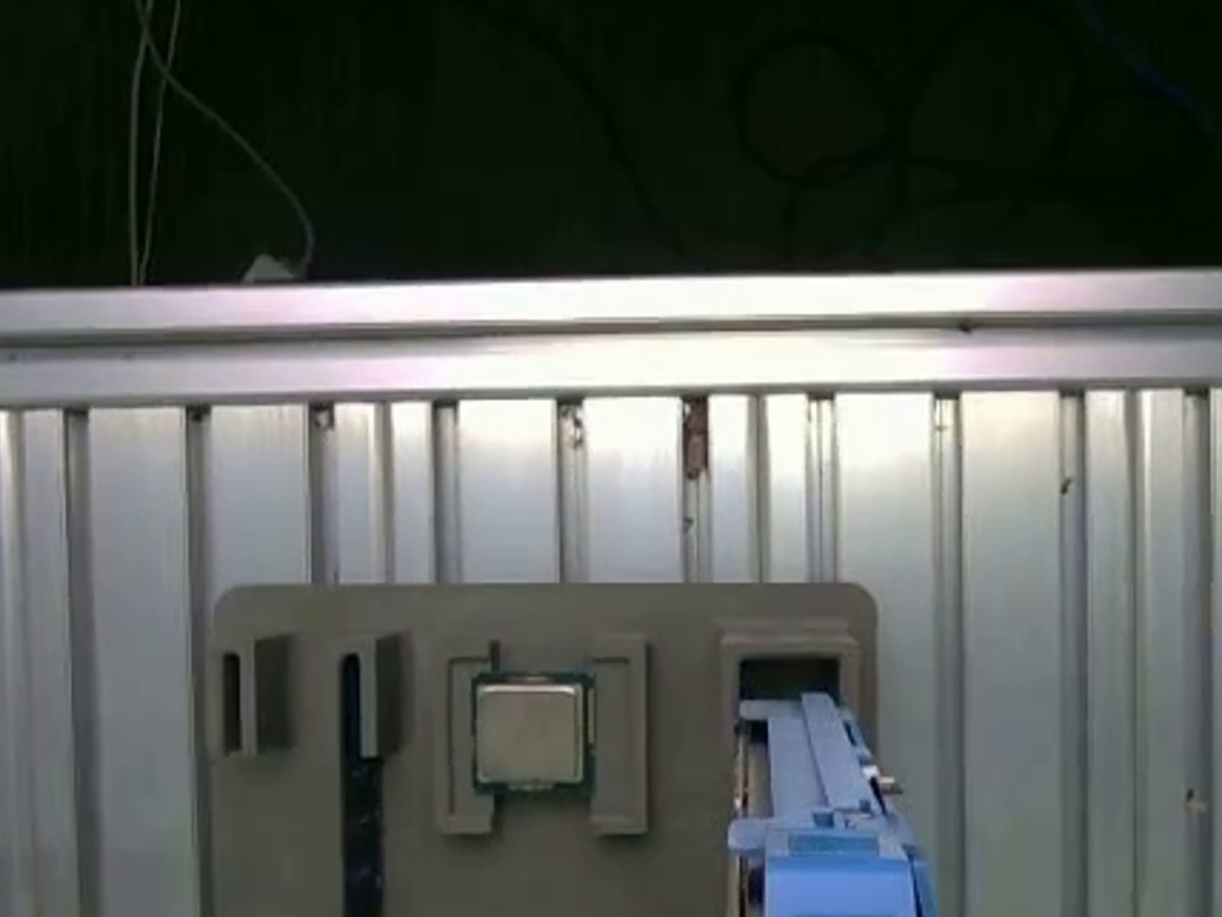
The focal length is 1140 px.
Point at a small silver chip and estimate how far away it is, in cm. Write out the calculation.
Position in the image: (532, 729)
Endpoints: (475, 734), (586, 734)
Apparent size = 586 - 475 = 111 px
Actual size ~ 3.4 cm
Distance from the camera = focal length * actual size / apparent size = 1140 * 3.4 / 111 = 34.9 cm
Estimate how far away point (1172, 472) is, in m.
0.36
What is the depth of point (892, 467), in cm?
36.0
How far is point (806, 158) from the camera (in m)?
1.18
